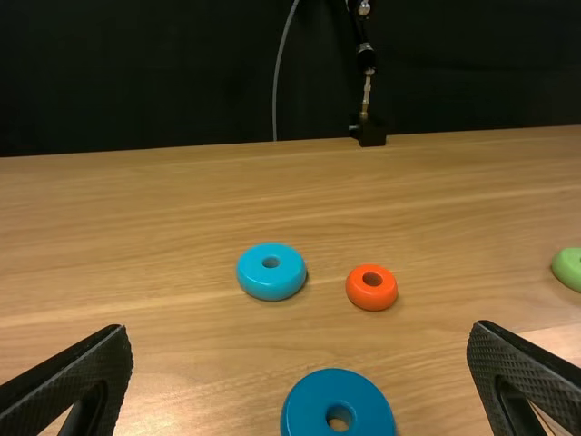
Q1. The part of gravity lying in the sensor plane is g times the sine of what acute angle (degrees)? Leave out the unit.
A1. 57

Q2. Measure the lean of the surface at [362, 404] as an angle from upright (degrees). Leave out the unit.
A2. 87

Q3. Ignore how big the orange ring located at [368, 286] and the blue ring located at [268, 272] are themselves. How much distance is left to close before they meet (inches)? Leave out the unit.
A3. 1.4

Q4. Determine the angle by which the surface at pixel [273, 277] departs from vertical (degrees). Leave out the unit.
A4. 85

